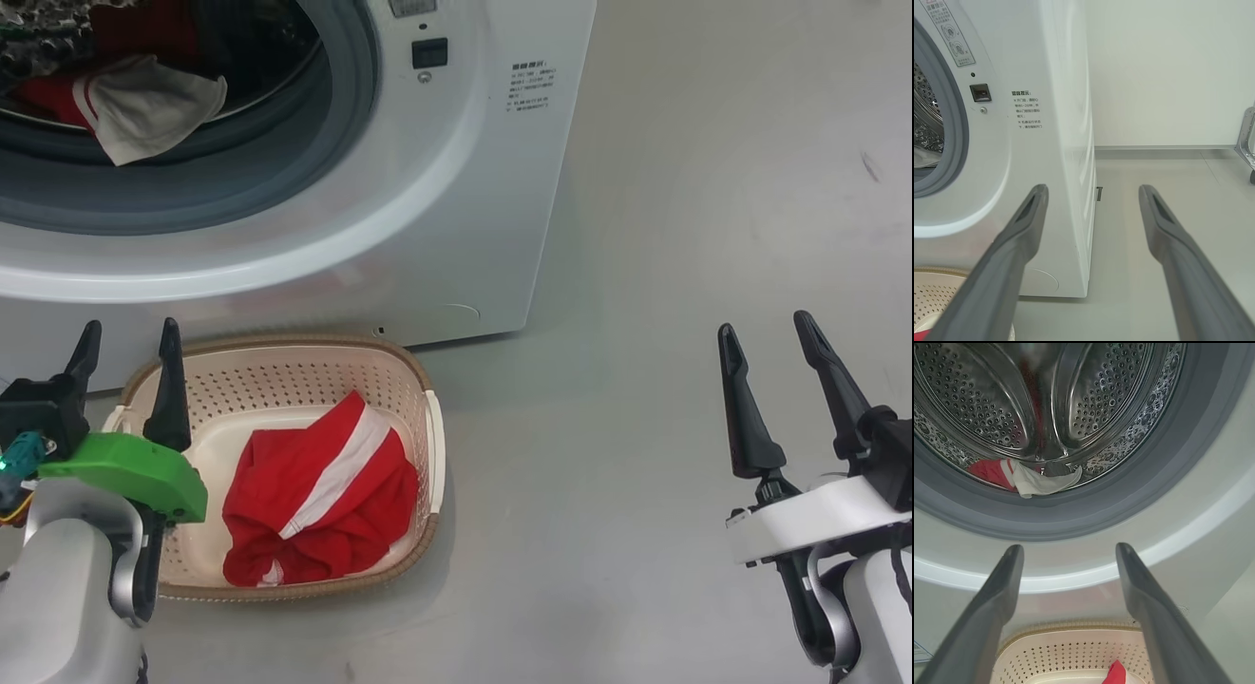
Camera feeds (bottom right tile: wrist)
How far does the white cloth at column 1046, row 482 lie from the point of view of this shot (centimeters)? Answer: It's 28.2 centimeters away.
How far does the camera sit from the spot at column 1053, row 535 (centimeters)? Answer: About 25.7 centimeters from the camera.
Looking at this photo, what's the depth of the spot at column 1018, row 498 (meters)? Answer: Roughly 0.261 meters from the viewpoint.
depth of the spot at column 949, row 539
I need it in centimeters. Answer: Somewhere near 23.6 centimeters.
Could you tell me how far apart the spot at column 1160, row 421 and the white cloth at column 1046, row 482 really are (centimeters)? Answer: Just about 13.8 centimeters.
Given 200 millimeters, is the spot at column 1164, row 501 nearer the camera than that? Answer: no
